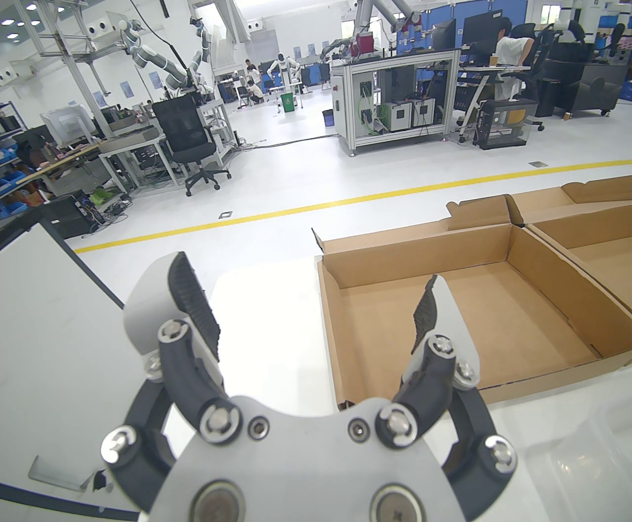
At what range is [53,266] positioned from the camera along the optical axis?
40.1cm

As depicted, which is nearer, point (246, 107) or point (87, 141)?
point (87, 141)

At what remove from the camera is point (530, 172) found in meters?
2.019

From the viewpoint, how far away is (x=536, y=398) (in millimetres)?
234

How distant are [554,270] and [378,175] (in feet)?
7.562

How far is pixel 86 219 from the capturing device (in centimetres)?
259.4

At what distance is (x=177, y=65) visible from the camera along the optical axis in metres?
2.689

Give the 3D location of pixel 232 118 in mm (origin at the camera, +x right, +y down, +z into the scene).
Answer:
(-1723, -3304, 5269)

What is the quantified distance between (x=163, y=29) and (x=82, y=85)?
1.472 m

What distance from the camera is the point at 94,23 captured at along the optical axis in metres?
2.765

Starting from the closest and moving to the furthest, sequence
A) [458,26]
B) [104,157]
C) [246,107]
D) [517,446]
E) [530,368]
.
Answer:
1. [517,446]
2. [530,368]
3. [458,26]
4. [104,157]
5. [246,107]

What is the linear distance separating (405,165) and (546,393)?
2.623 meters

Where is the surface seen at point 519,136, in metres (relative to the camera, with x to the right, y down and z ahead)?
(2.461, -1.478, 2.559)

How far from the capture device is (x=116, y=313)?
1.701 feet

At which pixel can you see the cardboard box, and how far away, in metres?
(493,316), 0.314 metres

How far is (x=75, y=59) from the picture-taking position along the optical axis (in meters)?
2.818

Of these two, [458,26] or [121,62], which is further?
[121,62]

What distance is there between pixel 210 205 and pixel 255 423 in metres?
2.766
